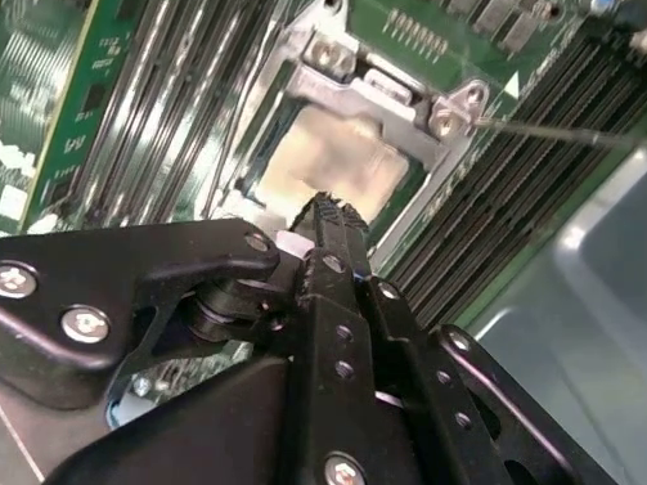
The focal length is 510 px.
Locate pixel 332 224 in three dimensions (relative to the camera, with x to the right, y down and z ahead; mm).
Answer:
(2, -5, 149)

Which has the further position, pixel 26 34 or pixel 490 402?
pixel 26 34

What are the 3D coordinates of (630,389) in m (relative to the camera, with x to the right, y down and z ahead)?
(0.090, 0.043, 0.153)

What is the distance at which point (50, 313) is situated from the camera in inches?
2.55

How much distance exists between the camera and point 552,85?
0.172 m

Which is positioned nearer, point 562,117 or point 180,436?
point 180,436

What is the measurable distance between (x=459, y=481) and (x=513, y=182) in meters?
0.141

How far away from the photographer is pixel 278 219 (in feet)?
0.608

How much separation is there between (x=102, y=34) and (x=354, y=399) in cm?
11.7

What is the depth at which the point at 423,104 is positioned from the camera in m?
0.172

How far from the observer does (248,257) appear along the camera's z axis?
4.25 inches

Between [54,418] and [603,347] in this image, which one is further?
[603,347]

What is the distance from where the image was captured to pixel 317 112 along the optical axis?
167mm

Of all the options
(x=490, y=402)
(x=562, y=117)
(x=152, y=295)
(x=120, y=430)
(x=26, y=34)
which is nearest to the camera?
(x=120, y=430)

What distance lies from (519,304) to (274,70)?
0.429 ft

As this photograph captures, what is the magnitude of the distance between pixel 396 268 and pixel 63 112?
0.131 meters

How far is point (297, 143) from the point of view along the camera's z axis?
17.1cm

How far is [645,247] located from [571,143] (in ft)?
0.140

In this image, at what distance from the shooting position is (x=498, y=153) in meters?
0.185

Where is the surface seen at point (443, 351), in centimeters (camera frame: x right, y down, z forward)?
(2.7, 2.5, 11.7)

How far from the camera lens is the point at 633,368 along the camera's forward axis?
156 millimetres

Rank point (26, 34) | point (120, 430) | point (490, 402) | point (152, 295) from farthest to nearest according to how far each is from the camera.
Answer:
point (26, 34) > point (490, 402) > point (152, 295) > point (120, 430)

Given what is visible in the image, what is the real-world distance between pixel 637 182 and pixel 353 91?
109 mm
